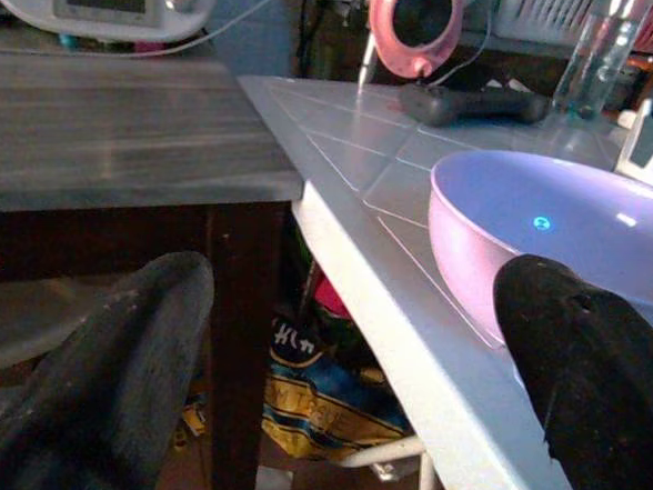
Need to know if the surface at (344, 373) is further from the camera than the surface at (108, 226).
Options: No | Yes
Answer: Yes
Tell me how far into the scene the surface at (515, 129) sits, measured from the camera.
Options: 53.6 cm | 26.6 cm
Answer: 53.6 cm
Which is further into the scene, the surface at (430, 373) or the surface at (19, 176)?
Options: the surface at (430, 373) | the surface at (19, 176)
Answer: the surface at (19, 176)
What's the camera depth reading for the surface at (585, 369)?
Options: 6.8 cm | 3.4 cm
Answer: 6.8 cm
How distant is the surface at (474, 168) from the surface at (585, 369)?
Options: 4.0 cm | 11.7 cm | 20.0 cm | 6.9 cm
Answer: 20.0 cm
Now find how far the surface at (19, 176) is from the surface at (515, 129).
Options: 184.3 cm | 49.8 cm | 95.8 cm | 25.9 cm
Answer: 49.8 cm
